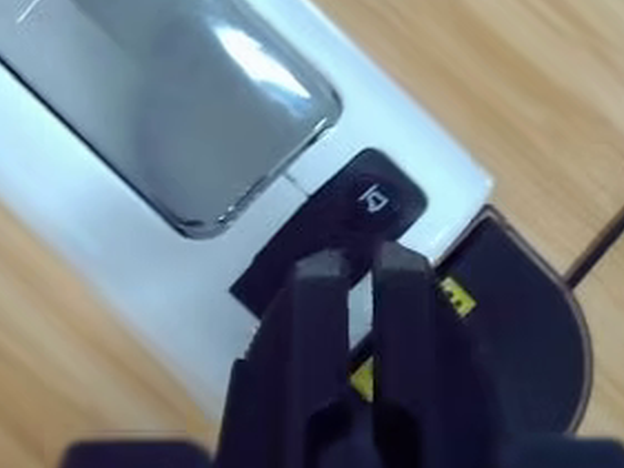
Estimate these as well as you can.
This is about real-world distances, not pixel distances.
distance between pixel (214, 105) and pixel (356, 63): 1.6 inches
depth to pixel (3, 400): 13.6 inches
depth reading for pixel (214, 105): 6.1 inches
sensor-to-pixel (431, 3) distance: 15.8 inches
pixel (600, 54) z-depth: 15.9 inches
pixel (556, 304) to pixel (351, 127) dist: 3.6 inches
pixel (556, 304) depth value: 7.9 inches
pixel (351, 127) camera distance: 6.2 inches
